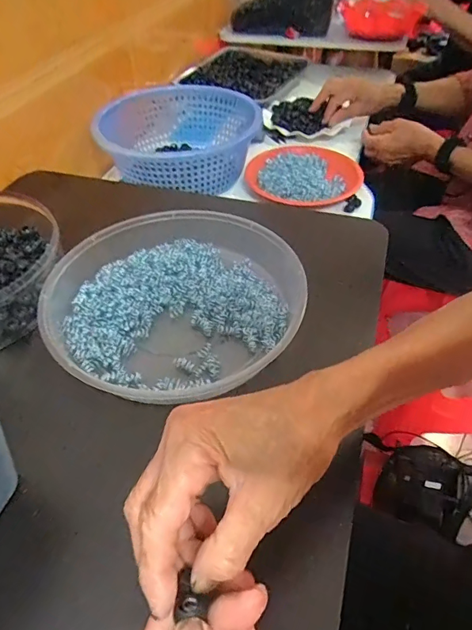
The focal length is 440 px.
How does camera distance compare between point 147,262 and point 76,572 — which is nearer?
point 76,572

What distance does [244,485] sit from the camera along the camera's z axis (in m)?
0.211

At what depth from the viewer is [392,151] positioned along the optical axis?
80.2 cm

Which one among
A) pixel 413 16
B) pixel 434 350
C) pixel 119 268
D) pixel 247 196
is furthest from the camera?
pixel 413 16

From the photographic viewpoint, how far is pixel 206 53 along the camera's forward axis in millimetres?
1407

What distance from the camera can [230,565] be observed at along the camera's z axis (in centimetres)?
20.7

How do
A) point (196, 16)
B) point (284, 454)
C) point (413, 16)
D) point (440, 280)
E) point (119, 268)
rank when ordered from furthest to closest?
point (196, 16) → point (413, 16) → point (440, 280) → point (119, 268) → point (284, 454)

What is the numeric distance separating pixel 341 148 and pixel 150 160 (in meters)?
0.406

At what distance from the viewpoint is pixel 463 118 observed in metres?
1.070

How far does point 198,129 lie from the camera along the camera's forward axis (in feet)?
2.930

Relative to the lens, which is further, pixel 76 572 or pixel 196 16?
pixel 196 16

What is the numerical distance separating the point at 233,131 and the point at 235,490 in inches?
31.13

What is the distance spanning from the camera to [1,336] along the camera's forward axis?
40.5 cm

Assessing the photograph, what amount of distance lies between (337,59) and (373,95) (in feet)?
1.736

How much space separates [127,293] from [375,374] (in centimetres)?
26.6

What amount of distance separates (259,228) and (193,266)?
79 mm

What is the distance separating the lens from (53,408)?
41.6 centimetres

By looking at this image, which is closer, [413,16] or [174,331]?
[174,331]

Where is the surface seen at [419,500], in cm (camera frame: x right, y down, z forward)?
(33.0, 33.3, 80.0)

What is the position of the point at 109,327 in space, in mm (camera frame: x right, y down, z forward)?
(-116, 11, 406)

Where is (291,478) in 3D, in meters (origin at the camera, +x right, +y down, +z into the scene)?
(0.026, 0.077, 0.209)

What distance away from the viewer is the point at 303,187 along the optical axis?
0.729 m

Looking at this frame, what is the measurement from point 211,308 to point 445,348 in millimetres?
213
